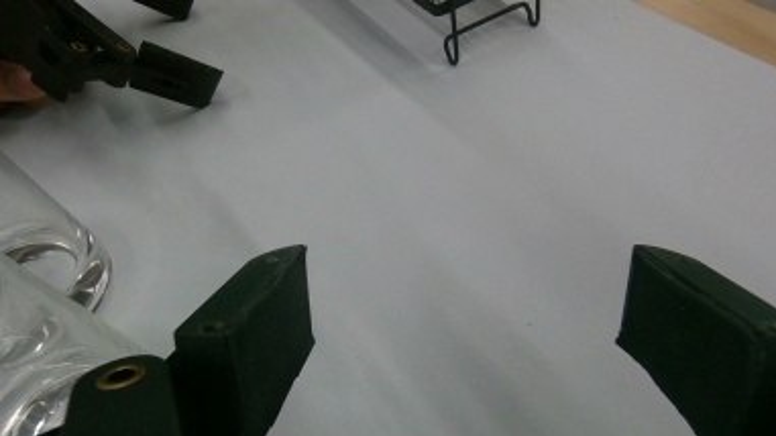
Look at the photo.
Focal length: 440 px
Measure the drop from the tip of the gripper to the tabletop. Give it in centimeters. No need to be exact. The drop is 6 cm.
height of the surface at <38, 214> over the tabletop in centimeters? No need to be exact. Its height is 2 cm.
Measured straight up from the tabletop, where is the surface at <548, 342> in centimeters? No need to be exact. Its height is 0 cm.
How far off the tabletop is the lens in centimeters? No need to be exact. It's 16 cm up.
